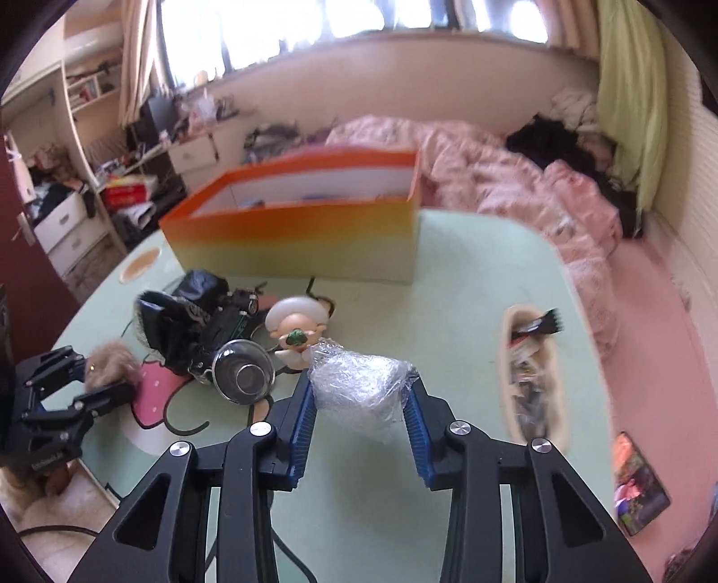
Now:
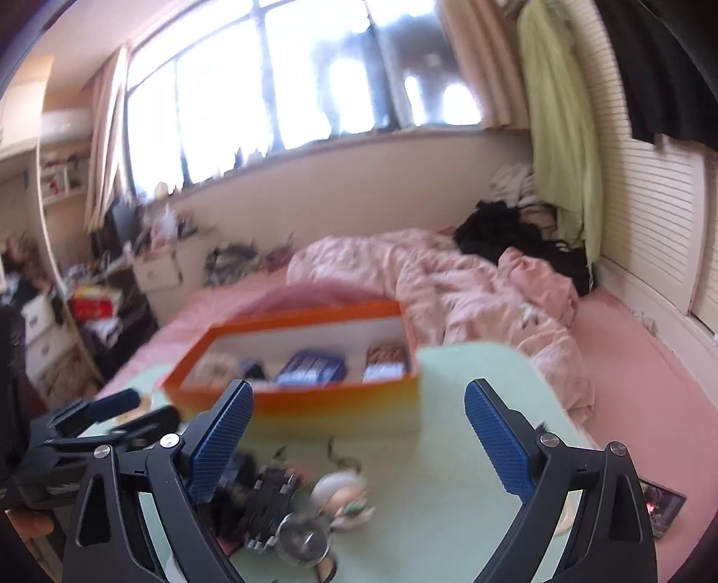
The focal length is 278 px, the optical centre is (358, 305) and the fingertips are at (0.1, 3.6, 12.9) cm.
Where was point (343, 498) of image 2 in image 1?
[292, 324]
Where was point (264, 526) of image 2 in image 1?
[210, 354]
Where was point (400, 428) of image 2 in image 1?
[388, 273]
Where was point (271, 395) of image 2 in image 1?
[253, 212]
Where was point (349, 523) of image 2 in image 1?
[295, 356]
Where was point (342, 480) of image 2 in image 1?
[298, 304]
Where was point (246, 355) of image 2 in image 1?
[251, 199]
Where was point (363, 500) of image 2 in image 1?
[315, 331]
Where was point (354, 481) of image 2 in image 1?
[311, 308]
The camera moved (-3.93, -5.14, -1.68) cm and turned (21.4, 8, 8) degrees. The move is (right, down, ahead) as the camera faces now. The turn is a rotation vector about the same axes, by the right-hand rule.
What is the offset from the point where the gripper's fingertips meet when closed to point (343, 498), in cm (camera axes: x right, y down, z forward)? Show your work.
In image 1: (292, 324)
Lens distortion: significant, but it mostly cancels in the depth
With the camera's turn undone = (292, 324) rotated by (-21.4, -8, -8) degrees = (251, 454)
Shift in x = 251 - 343 = -92 px
Pixels from centre = 251 - 358 = -107 px
Depth = (focal length * move right - pixels from centre * move ahead) / shift = (278 * (-3.93) - (-107) * (-1.68)) / (-92) = (-1092.54 - 179.76) / (-92) = -1272.3 / (-92) = 13.8 cm
Right of the camera: about -0.9 cm
Down from the camera: about 11.6 cm
From the fingertips = (right, down, depth) - fingertips = (-0.9, 11.6, 13.8) - (0.1, 3.6, 12.9) = (-1.0, 8.0, 0.9) cm
Between the fingers? no
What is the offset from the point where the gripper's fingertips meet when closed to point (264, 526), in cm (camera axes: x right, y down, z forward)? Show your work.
In image 1: (210, 354)
Lens distortion: too large to triangulate
Depth: about 12.8 cm
Right of the camera: about -6.0 cm
Down from the camera: about 14.2 cm
From the fingertips = (right, down, depth) - fingertips = (-6.0, 14.2, 12.8) - (0.1, 3.6, 12.9) = (-6.1, 10.6, -0.1) cm
Between the fingers? no
